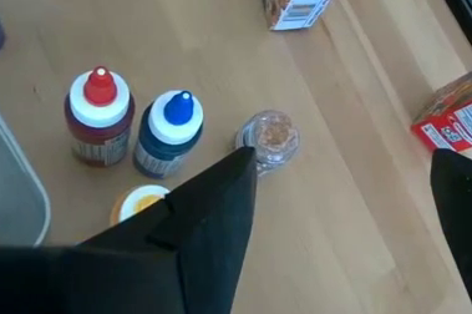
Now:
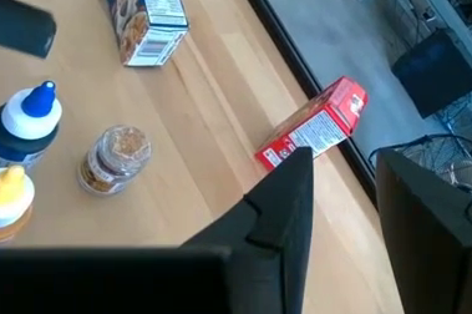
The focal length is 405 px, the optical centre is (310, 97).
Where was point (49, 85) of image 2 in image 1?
[185, 96]
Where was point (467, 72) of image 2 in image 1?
out of view
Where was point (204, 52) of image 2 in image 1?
[355, 6]
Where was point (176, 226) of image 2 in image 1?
[325, 210]
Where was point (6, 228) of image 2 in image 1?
hidden
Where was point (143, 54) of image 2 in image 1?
[289, 18]
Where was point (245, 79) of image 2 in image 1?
[402, 34]
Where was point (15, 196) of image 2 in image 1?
hidden
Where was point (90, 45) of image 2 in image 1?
[237, 10]
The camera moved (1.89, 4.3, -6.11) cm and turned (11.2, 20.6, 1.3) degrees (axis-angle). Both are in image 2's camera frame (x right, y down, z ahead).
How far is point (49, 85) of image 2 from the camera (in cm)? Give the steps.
Match in image 1: (185, 96)
Lens distortion: small
Without the rotation = (185, 96) rotated by (-11.2, -20.6, -1.3) degrees = (-8, 191)
Shift in y = 191 - 85 = 106 px
Pixels from centre = 191 - 97 = 94 px
Depth = (focal length * move down - pixels from centre * move ahead) / shift = (405 * 4.3 - 94 * (-6.11)) / 106 = (1741.5 - (-574.34)) / 106 = 2315.84 / 106 = 21.8 cm
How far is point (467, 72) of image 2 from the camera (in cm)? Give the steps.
Match in image 1: out of view, so can't triangulate
Depth by eye: about 277.1 cm
